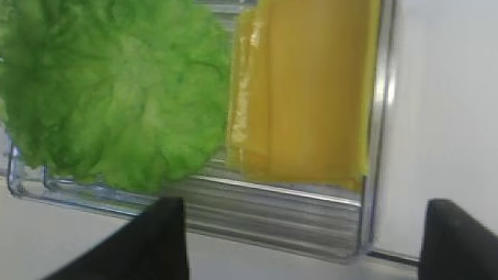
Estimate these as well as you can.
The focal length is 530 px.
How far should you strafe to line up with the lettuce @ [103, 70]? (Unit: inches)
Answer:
left by 4.4 inches
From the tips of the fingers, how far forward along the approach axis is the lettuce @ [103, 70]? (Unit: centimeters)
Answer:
19.2 centimeters
